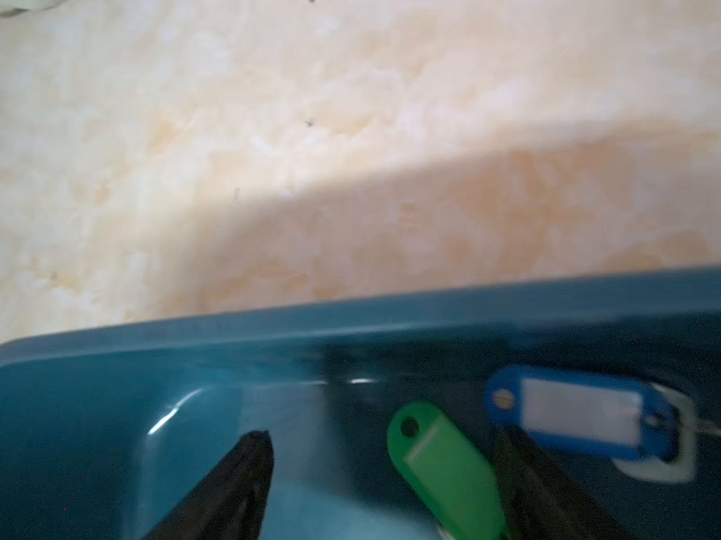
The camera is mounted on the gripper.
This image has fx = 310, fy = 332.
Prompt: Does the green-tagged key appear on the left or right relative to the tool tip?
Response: right

